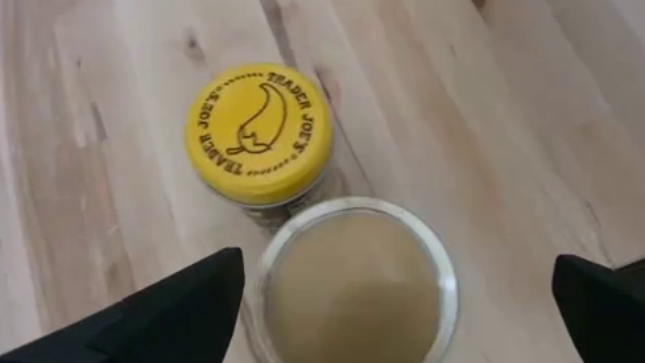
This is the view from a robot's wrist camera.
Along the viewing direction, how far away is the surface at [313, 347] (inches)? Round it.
5 in
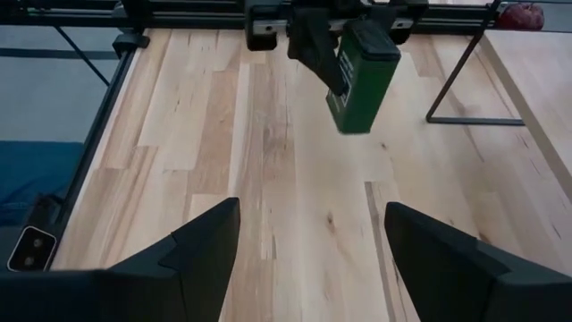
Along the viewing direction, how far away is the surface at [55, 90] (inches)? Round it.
58 in
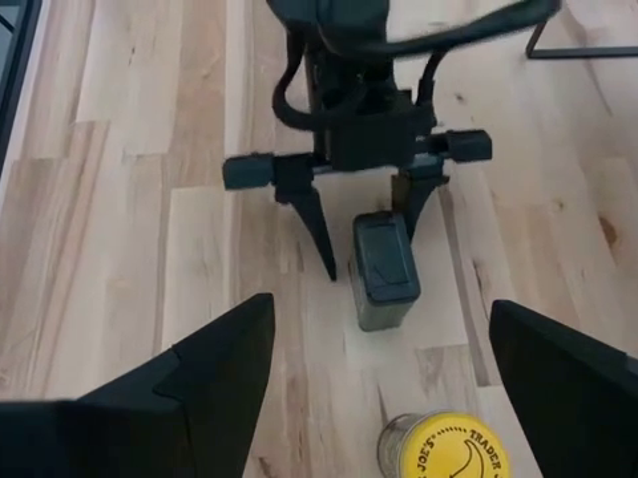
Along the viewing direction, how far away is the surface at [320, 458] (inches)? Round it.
11 in
